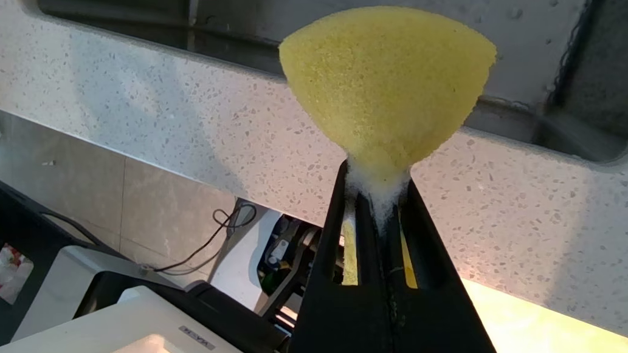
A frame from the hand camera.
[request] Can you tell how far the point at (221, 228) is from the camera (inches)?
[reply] 44.4 in
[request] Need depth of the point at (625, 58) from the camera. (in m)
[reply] 0.274 m
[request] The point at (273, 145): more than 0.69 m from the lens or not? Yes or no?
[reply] No
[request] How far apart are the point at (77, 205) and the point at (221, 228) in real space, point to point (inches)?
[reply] 37.9 in
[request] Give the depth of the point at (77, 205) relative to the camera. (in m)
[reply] 1.726 m
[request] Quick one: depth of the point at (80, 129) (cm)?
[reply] 37.6 cm
